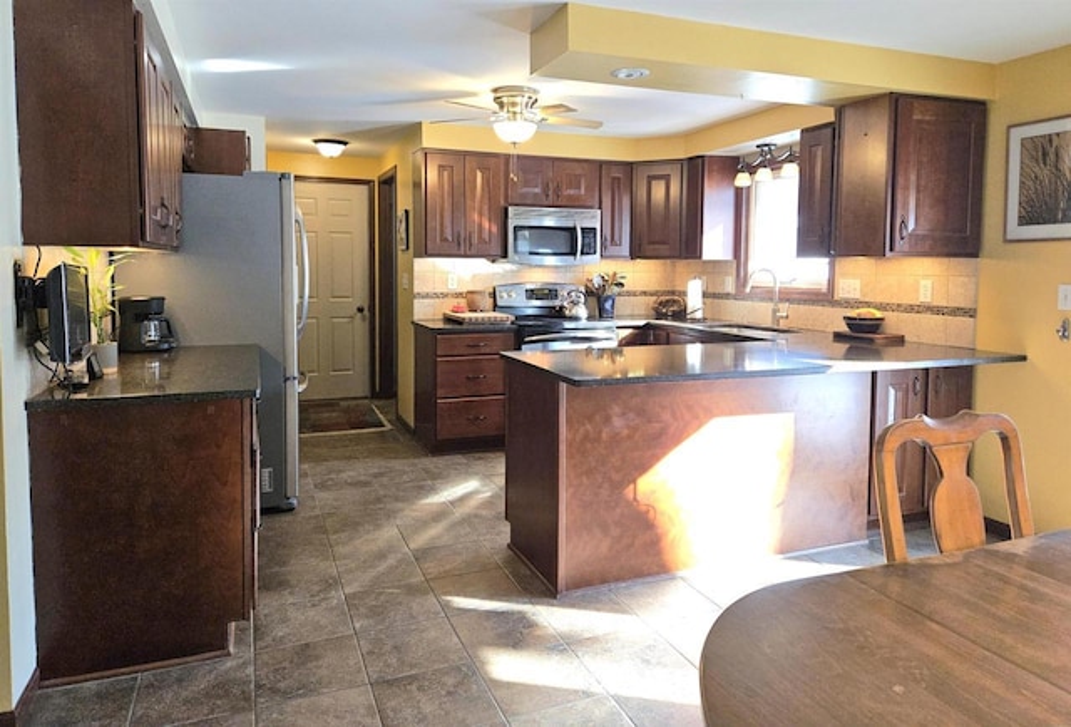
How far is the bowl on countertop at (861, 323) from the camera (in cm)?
429.7
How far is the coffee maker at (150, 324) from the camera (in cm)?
355.9
